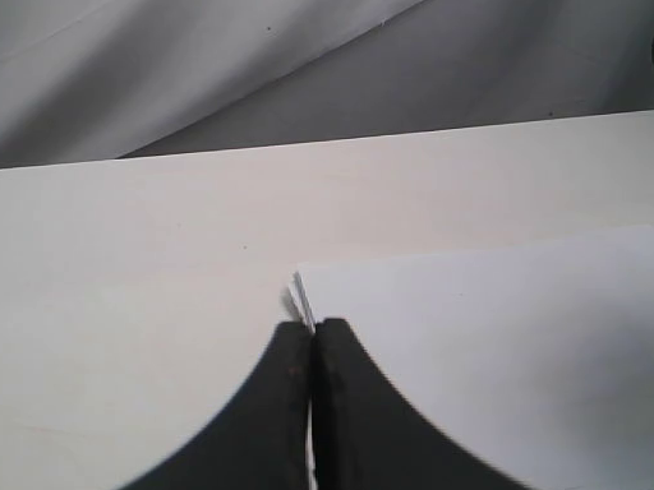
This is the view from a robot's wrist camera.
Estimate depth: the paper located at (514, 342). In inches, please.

17 inches.

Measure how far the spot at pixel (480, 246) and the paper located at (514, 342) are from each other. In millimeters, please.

122 millimeters.

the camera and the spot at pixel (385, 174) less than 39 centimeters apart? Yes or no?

No.

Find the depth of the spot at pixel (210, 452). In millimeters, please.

72 millimeters.

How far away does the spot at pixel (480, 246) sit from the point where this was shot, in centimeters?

53 centimeters.

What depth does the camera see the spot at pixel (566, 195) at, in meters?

0.61 meters.

